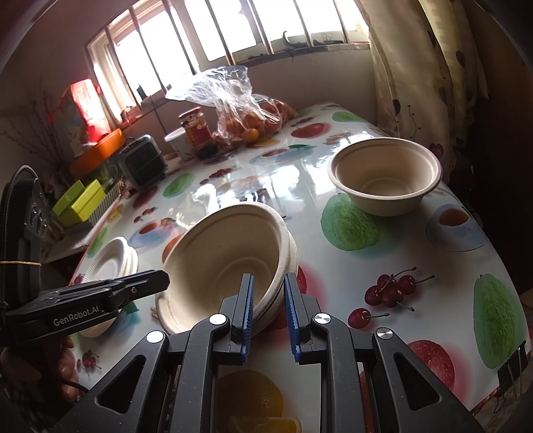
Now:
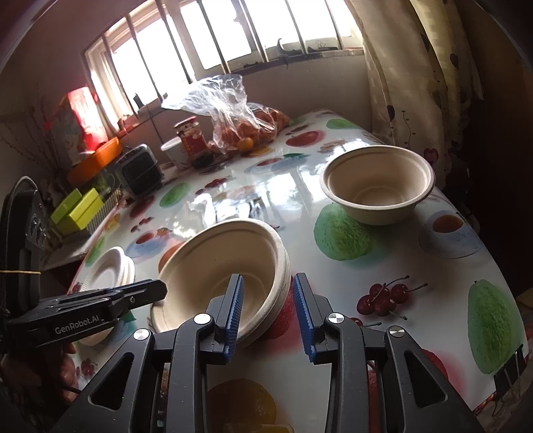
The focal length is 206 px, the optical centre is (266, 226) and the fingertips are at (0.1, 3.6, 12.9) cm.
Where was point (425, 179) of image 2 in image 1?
[432, 171]
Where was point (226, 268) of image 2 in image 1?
[230, 254]
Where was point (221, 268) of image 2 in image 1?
[225, 254]
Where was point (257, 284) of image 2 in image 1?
[262, 269]
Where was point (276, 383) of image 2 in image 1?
[282, 374]
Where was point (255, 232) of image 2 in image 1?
[259, 215]
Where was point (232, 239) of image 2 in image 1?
[235, 223]
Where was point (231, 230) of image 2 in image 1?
[234, 215]
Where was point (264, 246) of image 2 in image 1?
[268, 230]
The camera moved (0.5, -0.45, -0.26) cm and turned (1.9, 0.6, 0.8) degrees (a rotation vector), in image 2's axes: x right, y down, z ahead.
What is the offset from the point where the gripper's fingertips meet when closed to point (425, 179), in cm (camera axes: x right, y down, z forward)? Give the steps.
Same point in image 1: (432, 171)
Lens distortion: too large to triangulate
Depth ≈ 16.1 cm
Right of the camera ≈ 16.4 cm
Down from the camera ≈ -4.9 cm
Offset = (right, down, depth) − fingertips = (16.4, -4.9, 16.1) − (0.1, 3.6, 12.9) = (16.3, -8.5, 3.2) cm
If I closed now, would that point be between the fingertips? no
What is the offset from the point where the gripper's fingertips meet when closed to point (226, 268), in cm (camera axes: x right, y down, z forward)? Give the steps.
Same point in image 1: (230, 254)
Lens distortion: small
With the camera's turn undone = (230, 254) rotated by (-1.9, -0.6, -0.8) degrees = (228, 262)
Disparity in y = 262 − 268 = -6 px, too small to triangulate
Depth ≈ 20.4 cm
Right of the camera ≈ -4.1 cm
Down from the camera ≈ 4.4 cm
Offset = (right, down, depth) − fingertips = (-4.1, 4.4, 20.4) − (0.1, 3.6, 12.9) = (-4.2, 0.8, 7.5) cm
If I closed now, would that point be between the fingertips? no
